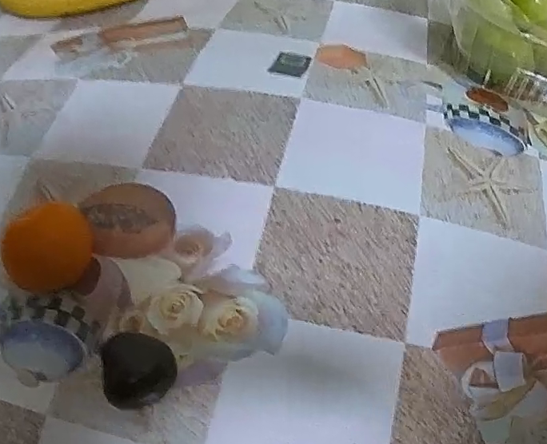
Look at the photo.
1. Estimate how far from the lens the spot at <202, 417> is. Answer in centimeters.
16.9 centimeters
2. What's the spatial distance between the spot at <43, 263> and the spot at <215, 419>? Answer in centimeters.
9.1 centimeters
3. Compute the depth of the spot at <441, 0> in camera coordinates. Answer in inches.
13.4 inches
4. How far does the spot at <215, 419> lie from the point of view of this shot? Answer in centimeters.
16.9 centimeters
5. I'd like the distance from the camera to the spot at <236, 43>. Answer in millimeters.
294 millimeters
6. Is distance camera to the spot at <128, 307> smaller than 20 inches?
yes
